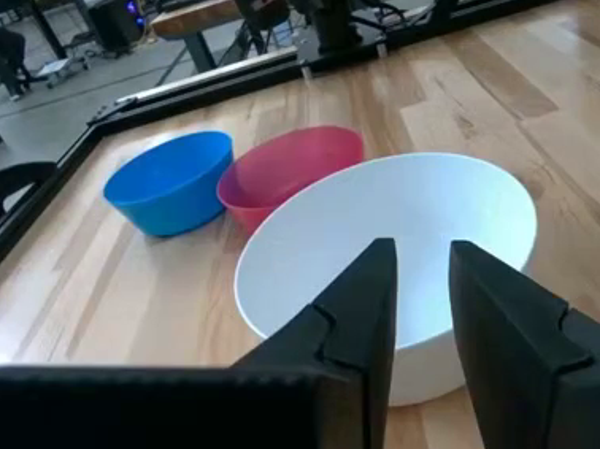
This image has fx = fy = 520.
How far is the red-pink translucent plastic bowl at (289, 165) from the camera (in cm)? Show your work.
Real size: about 12.6 cm
Opposite edges: (227, 207), (346, 128)
Size in the image = sqrt((346 - 227)^2 + (207 - 128)^2) = 143 px
Depth = focal length * real size / size in the image = 520 * 12.6 / 143 = 45.8 cm
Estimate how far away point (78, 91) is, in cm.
359.1
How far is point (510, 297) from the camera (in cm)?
7.7
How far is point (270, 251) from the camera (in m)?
0.31
